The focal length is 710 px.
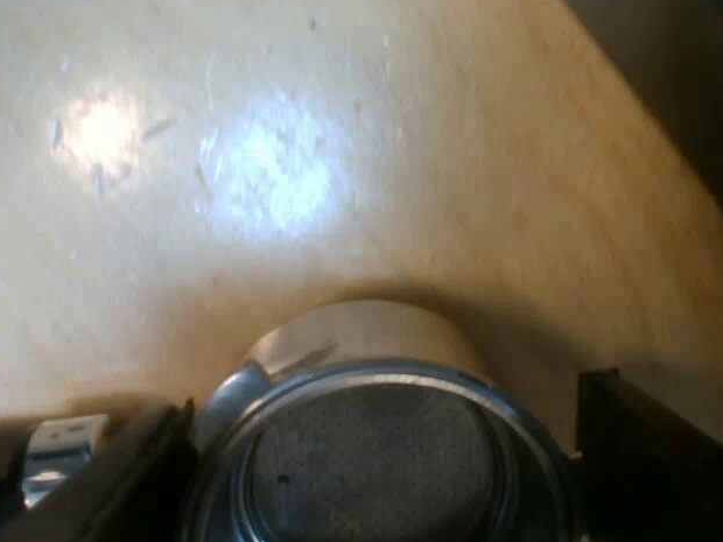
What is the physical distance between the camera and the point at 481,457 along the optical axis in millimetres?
122

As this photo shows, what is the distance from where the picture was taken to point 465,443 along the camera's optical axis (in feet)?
0.40

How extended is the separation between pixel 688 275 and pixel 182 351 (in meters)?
0.10

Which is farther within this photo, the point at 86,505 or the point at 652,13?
the point at 652,13

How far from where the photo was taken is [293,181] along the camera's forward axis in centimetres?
12.9

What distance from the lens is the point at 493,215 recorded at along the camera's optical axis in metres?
0.13

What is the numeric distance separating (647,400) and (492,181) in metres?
0.05

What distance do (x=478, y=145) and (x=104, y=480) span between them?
8.1 centimetres

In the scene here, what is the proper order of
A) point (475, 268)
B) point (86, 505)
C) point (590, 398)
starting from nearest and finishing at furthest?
point (86, 505) < point (590, 398) < point (475, 268)

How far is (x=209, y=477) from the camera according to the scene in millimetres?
100

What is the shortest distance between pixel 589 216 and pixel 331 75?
0.05 m

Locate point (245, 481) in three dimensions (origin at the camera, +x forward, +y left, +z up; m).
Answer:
(0.119, 0.019, -0.035)

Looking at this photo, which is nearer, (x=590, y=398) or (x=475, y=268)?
(x=590, y=398)

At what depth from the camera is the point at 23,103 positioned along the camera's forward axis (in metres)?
0.13

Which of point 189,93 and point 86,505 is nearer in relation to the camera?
point 86,505

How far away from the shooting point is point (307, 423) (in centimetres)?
11.9

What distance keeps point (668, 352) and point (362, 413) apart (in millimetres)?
62

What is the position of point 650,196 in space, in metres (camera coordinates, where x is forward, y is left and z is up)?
(0.129, -0.052, 0.014)

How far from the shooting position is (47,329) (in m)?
0.14

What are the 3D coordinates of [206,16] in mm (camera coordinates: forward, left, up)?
(123, 26, 43)

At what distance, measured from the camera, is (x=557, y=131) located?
12.6 cm

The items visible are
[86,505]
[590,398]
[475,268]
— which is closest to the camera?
[86,505]
